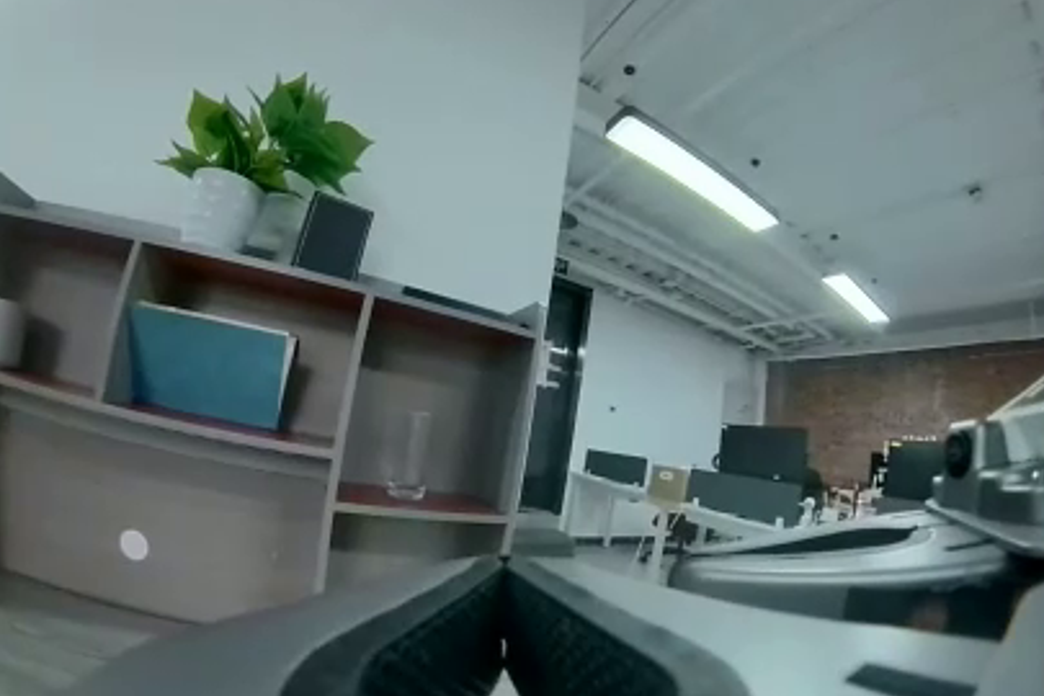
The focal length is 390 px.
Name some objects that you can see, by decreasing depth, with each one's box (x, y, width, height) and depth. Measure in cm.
- black computer monitor: [585, 449, 65, 38], 319.8 cm
- black computer monitor: [717, 425, 90, 60], 209.8 cm
- fluorescent ceiling light: [606, 111, 172, 121], 151.6 cm
- clear glass cup: [382, 410, 51, 90], 55.7 cm
- gray wooden shelf: [376, 294, 163, 51], 52.1 cm
- gray wooden shelf: [335, 482, 175, 44], 49.0 cm
- blue book: [129, 302, 170, 128], 46.2 cm
- green potted plant: [160, 75, 211, 178], 44.2 cm

